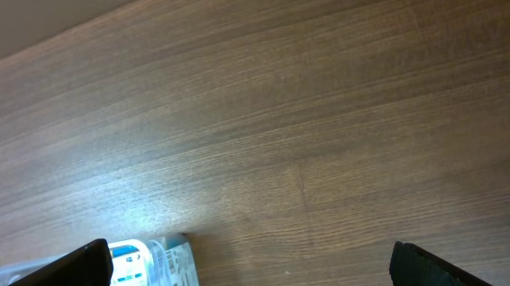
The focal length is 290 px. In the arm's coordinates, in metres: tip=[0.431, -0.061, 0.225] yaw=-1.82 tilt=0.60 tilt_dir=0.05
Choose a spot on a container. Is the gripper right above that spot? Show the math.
Container: pixel (154, 278)
Going straight down, the gripper lands at: (301, 210)
Offset right in the picture ≈ -0.131 m
Offset up in the picture ≈ -0.060 m
Picture right, in the arm's axes = (cos(yaw), sin(yaw)) = (cos(-1.82), sin(-1.82)) = (-0.247, -0.969)
Picture up, in the arm's axes = (-sin(yaw), cos(yaw)) = (0.969, -0.247)
Move = offset right × picture right + offset up × picture up = -0.131 × (-0.247, -0.969) + (-0.060) × (0.969, -0.247) = (-0.026, 0.142) m
Target = tip + move = (0.431, -0.061) + (-0.026, 0.142) = (0.405, 0.081) m
Length of the move = √((-0.026)² + 0.142²) = 0.144 m
Lined up (within 0.02 m)? 0.144 ≥ 0.02, so no
